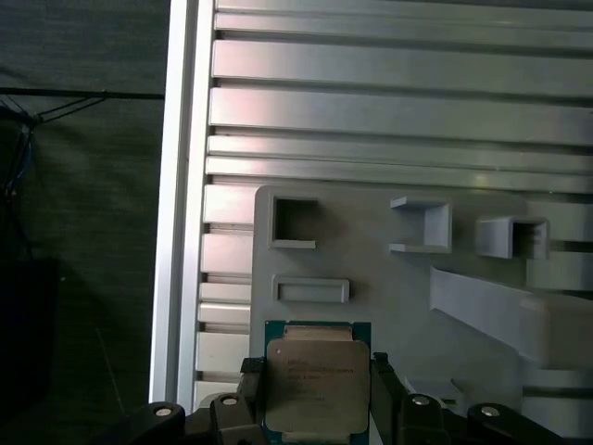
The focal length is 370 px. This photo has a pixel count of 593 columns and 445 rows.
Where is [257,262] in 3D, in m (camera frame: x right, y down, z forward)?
(-0.030, 0.029, 0.290)

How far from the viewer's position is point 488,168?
29.9cm

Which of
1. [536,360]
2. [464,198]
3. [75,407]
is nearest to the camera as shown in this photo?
[536,360]

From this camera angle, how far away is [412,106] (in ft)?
0.98

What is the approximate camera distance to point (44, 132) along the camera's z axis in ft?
3.80

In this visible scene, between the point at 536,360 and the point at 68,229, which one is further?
the point at 68,229

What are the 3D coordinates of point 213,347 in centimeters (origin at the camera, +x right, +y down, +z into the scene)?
(-6.6, 9.8, 29.6)

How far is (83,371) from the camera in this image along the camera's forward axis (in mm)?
1126

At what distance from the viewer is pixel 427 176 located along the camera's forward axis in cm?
29.8

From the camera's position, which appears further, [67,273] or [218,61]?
[67,273]

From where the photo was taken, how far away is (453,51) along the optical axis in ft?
0.98

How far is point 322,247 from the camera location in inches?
11.44

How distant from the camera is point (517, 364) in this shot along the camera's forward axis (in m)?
0.29

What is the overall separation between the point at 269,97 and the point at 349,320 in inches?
7.49

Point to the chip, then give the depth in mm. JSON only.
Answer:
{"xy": [317, 366], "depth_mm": 151}

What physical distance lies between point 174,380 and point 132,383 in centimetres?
99.0

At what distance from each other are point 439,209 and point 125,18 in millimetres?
1295

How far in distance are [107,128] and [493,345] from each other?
121.7cm
